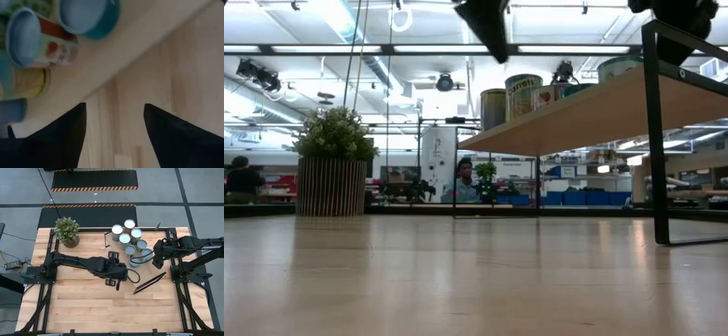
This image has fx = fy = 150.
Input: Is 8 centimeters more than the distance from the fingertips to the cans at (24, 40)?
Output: No
